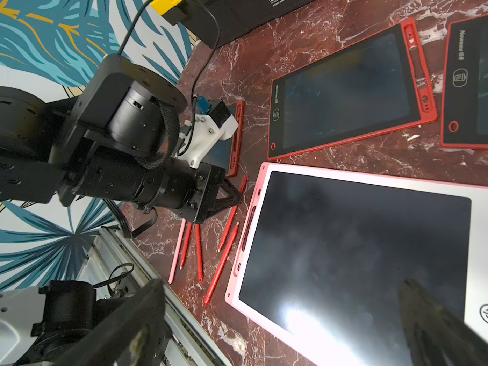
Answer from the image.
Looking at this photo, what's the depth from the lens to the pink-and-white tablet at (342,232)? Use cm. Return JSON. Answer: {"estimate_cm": 26}
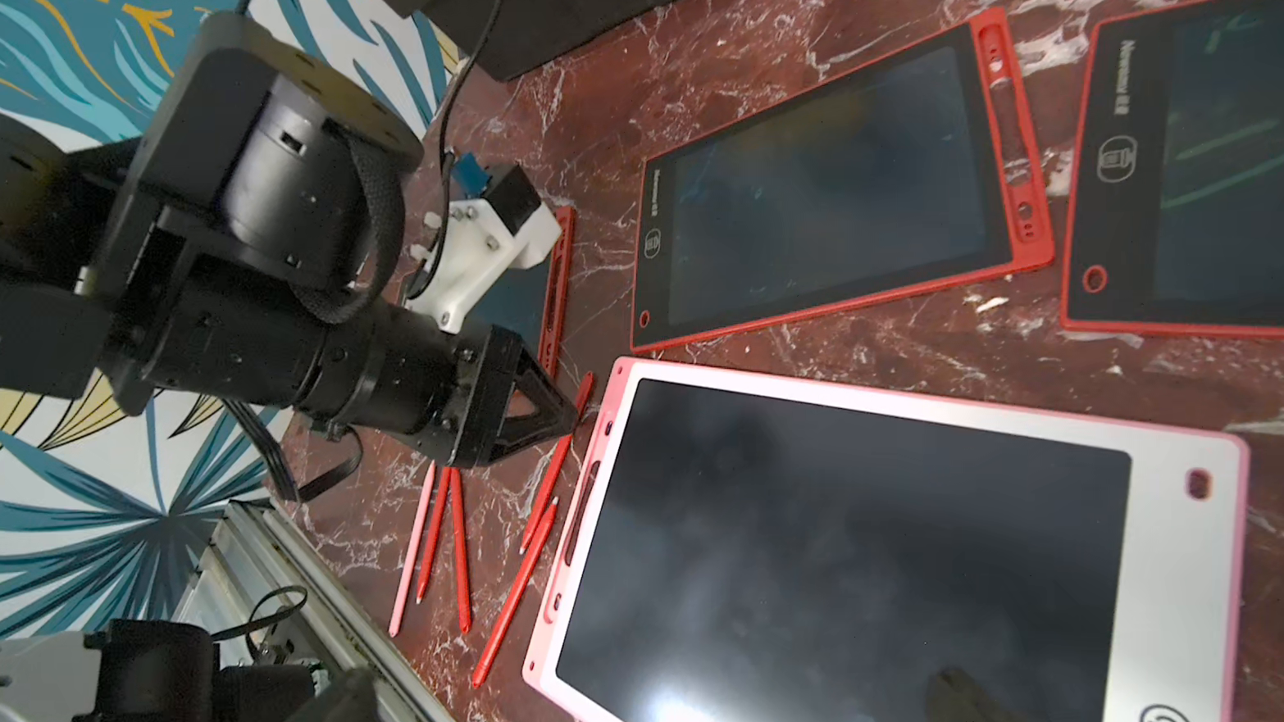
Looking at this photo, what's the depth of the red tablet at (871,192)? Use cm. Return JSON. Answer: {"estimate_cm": 30}
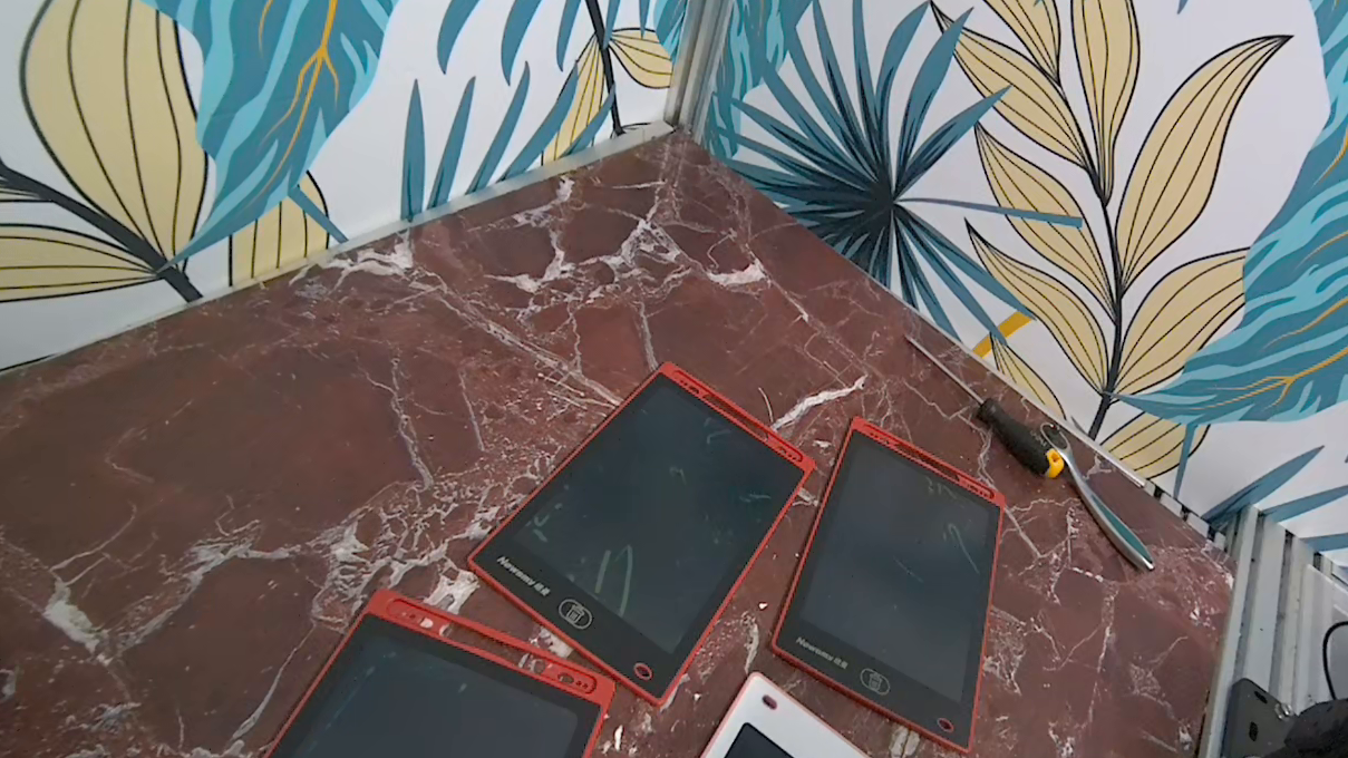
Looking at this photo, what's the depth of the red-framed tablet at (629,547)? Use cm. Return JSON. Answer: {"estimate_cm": 49}
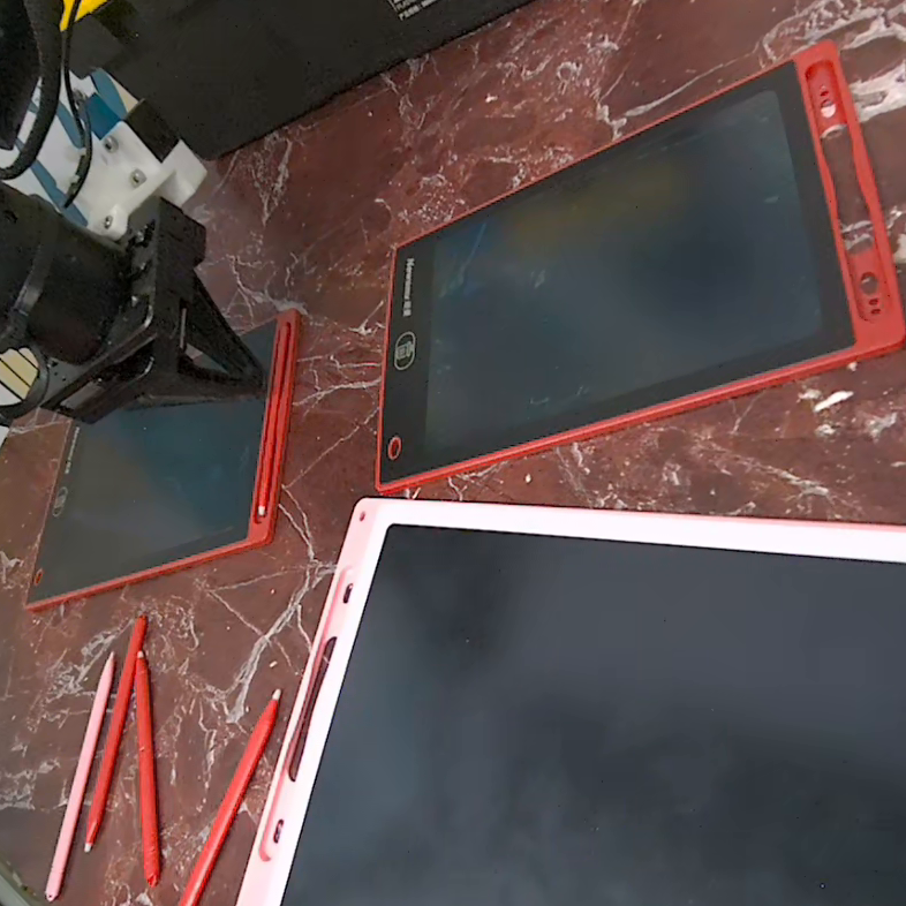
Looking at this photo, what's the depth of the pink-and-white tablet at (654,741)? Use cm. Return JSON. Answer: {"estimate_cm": 26}
